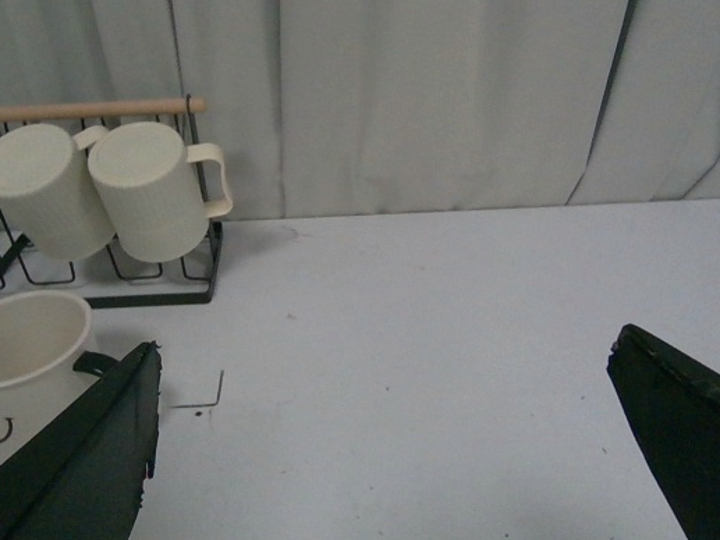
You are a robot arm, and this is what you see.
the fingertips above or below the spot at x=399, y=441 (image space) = above
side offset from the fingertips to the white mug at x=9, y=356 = left by 0.228 m
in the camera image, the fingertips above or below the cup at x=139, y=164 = below
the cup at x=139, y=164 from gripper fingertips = 0.360 m
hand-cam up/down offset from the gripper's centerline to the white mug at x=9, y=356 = down by 0.209 m
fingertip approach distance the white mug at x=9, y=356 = 0.213 m
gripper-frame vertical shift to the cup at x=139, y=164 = down by 0.105 m
